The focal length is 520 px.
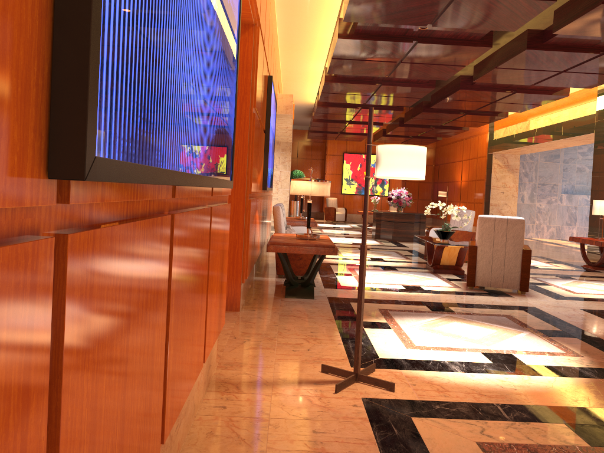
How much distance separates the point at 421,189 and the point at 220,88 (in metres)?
22.7

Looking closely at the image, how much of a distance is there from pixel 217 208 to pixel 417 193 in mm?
22297

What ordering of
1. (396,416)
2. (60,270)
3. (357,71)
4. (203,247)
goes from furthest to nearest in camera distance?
(357,71)
(396,416)
(203,247)
(60,270)

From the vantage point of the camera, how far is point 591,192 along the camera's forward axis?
11.3 metres

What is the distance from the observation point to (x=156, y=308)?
150 centimetres

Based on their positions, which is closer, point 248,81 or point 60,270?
point 60,270

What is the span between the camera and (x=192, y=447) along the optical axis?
227 centimetres

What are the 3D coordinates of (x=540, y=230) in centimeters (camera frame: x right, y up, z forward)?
(797, -85, 1747)

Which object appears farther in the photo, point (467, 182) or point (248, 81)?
point (467, 182)

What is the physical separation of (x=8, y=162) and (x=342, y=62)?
8.24m

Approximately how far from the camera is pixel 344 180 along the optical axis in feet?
71.5

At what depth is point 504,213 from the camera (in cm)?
1728

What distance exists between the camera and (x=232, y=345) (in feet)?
12.3

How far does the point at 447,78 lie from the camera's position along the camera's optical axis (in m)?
9.26

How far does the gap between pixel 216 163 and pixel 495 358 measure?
8.86 ft

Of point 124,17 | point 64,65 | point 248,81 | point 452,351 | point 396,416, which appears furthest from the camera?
point 248,81

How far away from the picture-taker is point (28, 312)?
752 mm

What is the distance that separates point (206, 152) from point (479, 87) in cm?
935

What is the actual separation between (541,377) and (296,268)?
3741 millimetres

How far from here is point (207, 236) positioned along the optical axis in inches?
94.0

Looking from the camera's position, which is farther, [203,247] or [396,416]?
[396,416]

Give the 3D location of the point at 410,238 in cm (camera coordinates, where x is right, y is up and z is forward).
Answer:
(276, -84, 1332)

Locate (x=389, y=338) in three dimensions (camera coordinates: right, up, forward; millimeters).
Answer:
(692, -1061, 4159)
